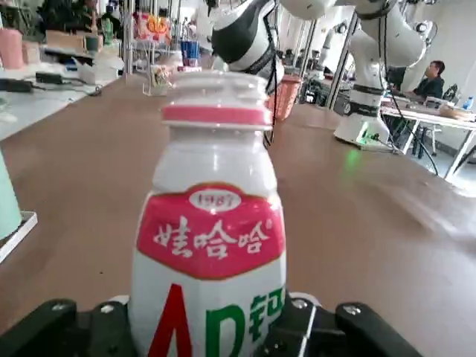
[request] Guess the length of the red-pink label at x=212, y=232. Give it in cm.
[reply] I'd put the red-pink label at x=212, y=232 at 5 centimeters.
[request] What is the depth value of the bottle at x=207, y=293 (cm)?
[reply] Around 8 centimeters.
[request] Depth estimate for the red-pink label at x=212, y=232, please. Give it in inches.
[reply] Roughly 3 inches.
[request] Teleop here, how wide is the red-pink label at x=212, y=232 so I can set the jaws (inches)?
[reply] Maybe 1 inch.
